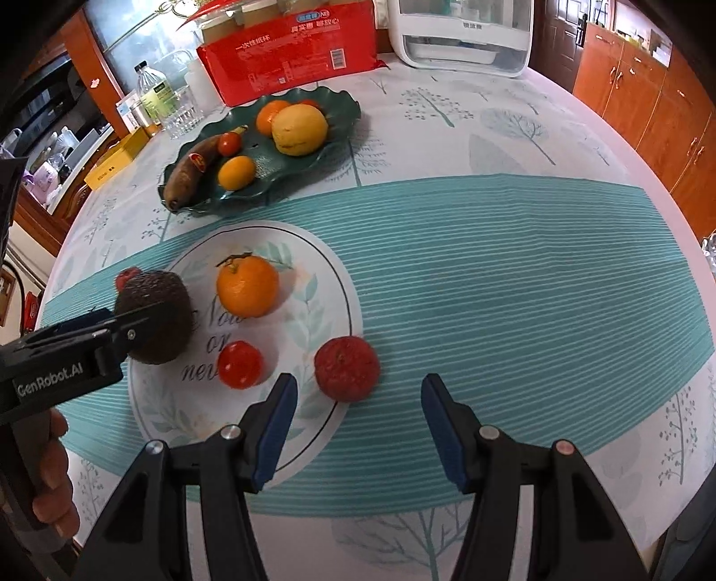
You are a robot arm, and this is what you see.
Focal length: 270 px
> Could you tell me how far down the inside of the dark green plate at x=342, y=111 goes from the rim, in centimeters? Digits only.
1.8
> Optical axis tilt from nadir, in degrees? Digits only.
28
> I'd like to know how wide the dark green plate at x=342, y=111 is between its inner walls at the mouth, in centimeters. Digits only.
22.8
